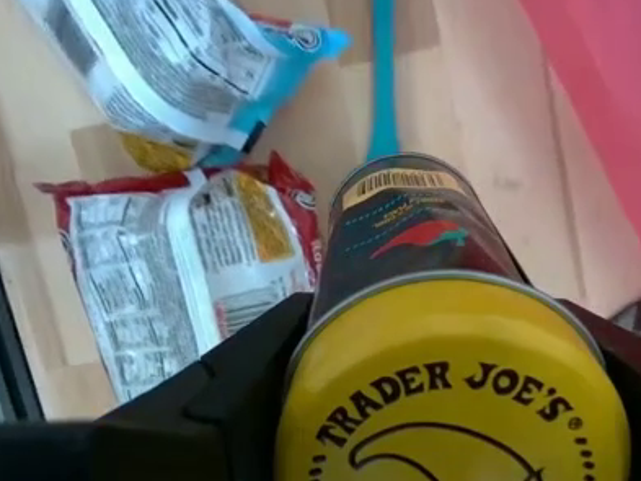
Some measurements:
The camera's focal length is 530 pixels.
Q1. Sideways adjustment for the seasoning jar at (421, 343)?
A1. 0.2in left.

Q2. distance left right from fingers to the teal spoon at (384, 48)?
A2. 0.4in left.

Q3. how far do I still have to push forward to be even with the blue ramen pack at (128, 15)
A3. 3.8in.

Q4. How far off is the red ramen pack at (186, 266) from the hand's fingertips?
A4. 5.0in.

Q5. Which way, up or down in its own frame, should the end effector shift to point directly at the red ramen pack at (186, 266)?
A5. Down.

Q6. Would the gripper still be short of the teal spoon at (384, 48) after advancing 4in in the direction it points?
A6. Yes.

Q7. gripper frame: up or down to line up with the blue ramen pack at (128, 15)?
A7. Up.

